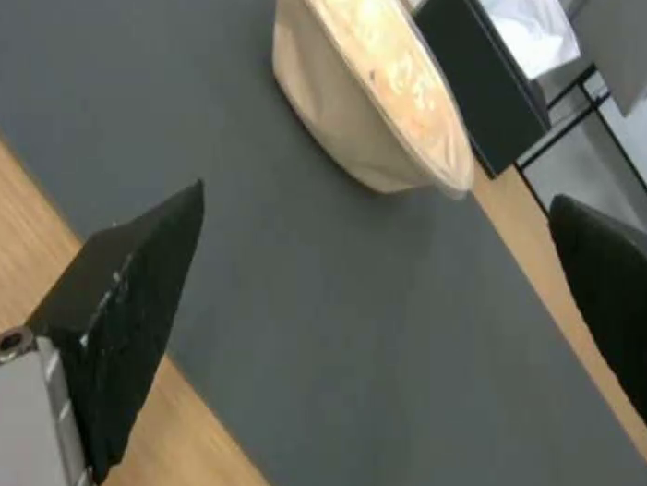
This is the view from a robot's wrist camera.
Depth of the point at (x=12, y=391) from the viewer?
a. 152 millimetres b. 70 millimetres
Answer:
b. 70 millimetres
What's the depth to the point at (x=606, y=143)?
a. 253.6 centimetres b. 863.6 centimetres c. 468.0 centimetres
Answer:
a. 253.6 centimetres
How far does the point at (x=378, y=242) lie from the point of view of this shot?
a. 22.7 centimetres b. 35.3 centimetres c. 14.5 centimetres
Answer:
b. 35.3 centimetres
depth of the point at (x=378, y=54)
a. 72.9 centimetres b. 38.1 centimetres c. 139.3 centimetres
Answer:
b. 38.1 centimetres
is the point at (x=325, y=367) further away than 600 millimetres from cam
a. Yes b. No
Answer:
b. No
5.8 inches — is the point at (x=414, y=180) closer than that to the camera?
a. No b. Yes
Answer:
a. No
